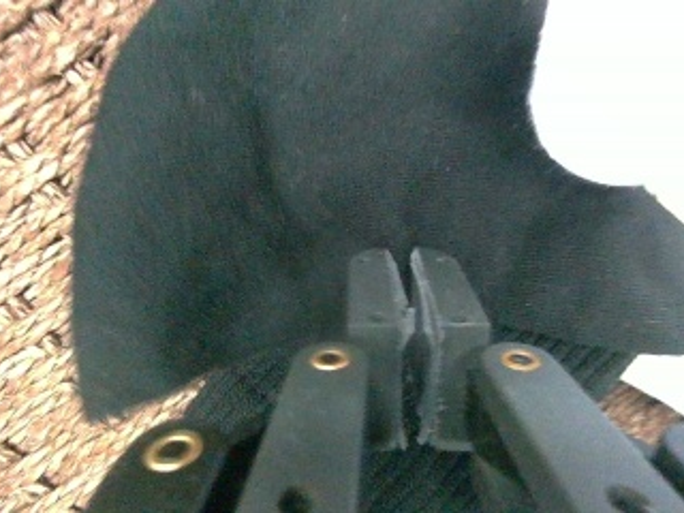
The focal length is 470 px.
**Question:** Let me know the depth of the surface at <315, 328>.
**Answer:** Depth: 98mm.

**Question:** How distant is the surface at <315, 328> from the black sock near <308, 161>?
**Answer:** They're about 35mm apart.

**Question:** What is the depth value of the surface at <573, 313>?
**Answer:** About 93mm from the camera.

**Question:** Looking at this photo, what's the depth of the black sock near <308, 161>?
**Answer:** Somewhere near 93mm.

**Question:** How far is the surface at <653, 392> from me, looking through this camera?
**Answer:** The camera is 99mm from the surface at <653, 392>.

**Question:** dist the surface at <69, 39> to the surface at <56, 28>?
**Answer:** roughly 3mm

**Question:** the depth at the surface at <355, 116>?
**Answer:** Close to 92mm.

**Question:** Depth of the surface at <56, 28> from the viewer?
**Answer:** It's roughly 104mm from the lens.

